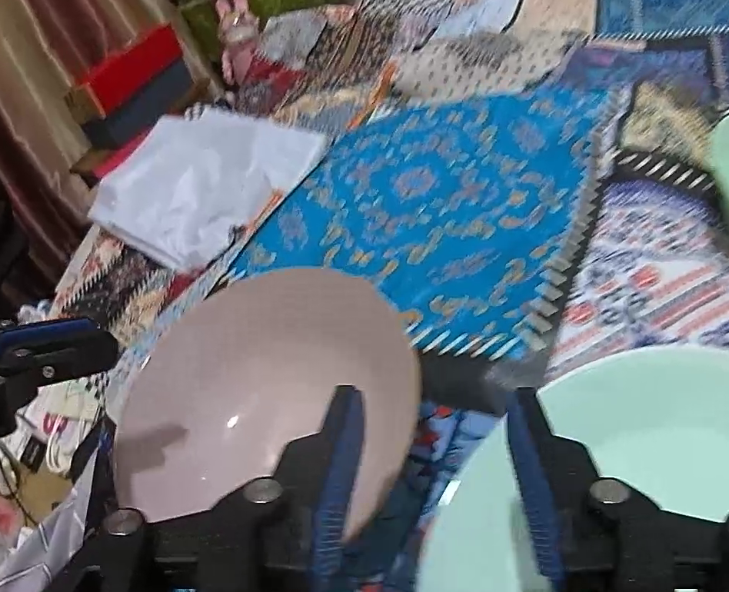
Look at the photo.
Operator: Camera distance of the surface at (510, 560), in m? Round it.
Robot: 0.15m
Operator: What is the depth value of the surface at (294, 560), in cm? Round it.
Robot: 7cm
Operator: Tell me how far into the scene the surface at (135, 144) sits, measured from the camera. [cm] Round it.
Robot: 85cm
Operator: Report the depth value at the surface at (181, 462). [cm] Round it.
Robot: 22cm
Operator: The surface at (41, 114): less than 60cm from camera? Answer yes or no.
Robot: no
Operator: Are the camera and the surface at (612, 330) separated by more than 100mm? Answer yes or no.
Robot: yes
